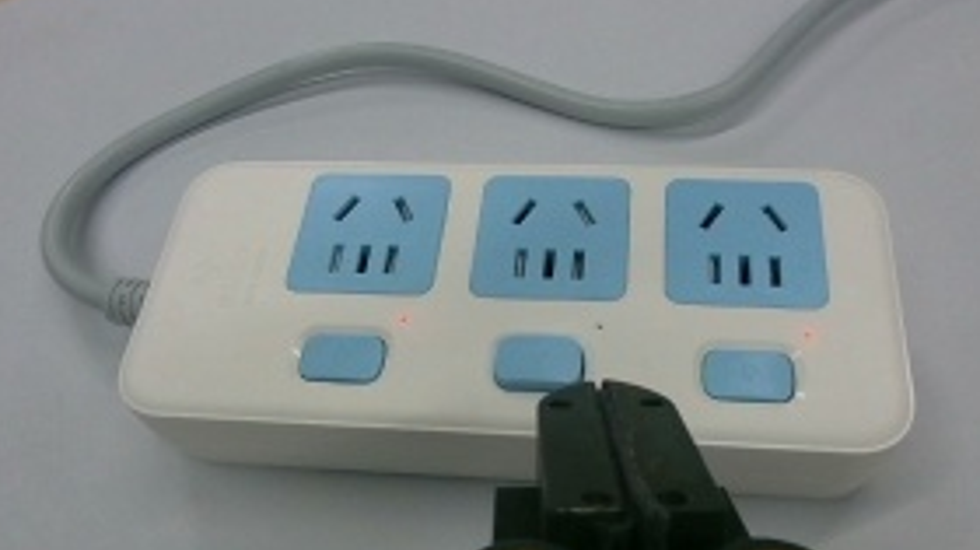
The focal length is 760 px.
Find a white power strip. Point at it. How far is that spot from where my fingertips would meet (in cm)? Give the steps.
Where the fingertips would meet: pixel (603, 443), depth ≈ 11.4 cm
White power strip: pixel (383, 296), depth ≈ 16.6 cm
Forward = object depth - fingertip depth = 16.6 - 11.4 = 5.2 cm
Right of the fingertips ≈ -4.4 cm
Down from the fingertips ≈ -2.9 cm
Distance = √(forward² + right² + down²) = √(5.2² + (-4.4)² + (-2.9)²) = 7.4 cm
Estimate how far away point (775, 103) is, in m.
0.222
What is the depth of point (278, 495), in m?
0.179
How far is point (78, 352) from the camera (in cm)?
20.1
